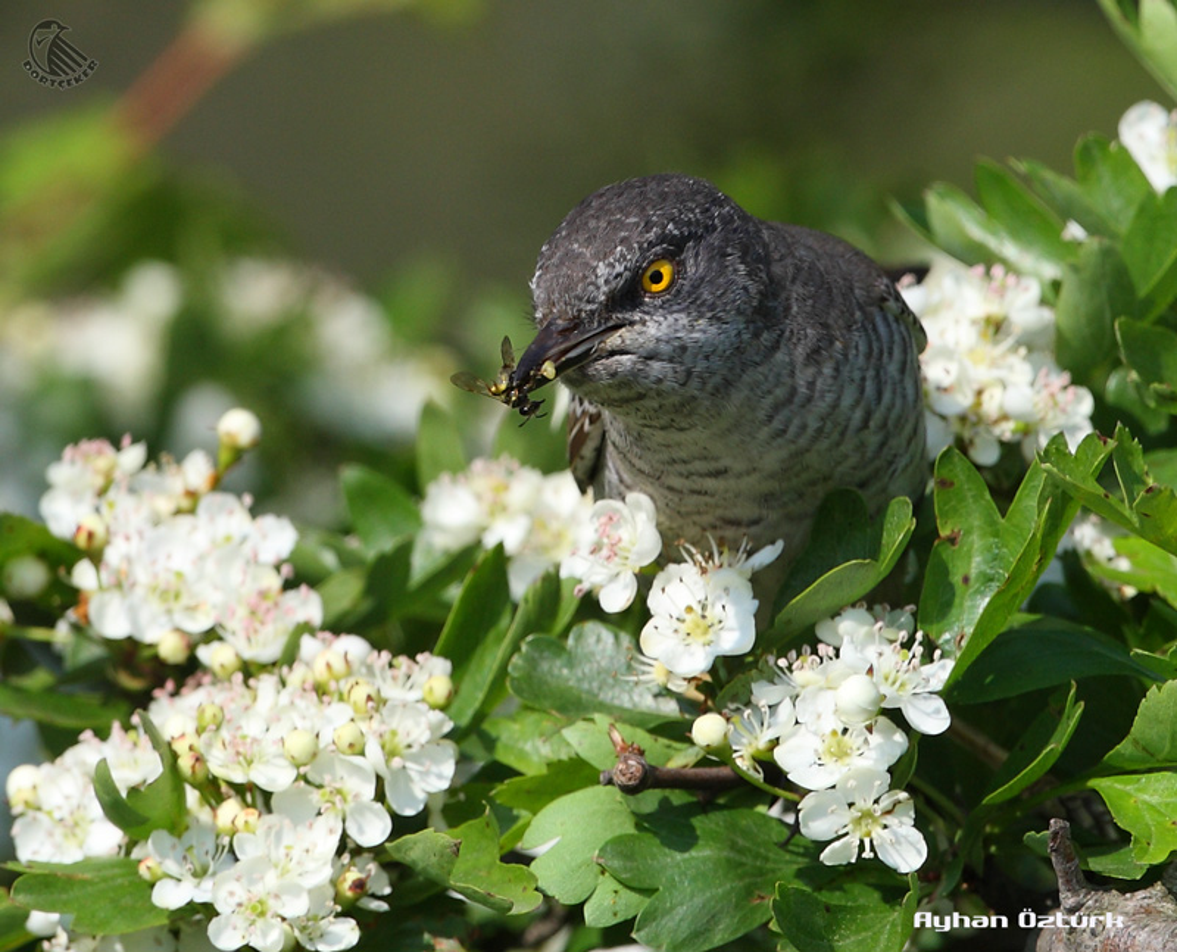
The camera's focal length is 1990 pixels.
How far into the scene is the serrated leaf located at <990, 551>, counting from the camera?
216 mm
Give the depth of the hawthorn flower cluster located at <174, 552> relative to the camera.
241 mm
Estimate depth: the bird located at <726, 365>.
229 mm
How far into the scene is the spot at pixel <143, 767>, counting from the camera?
220 mm
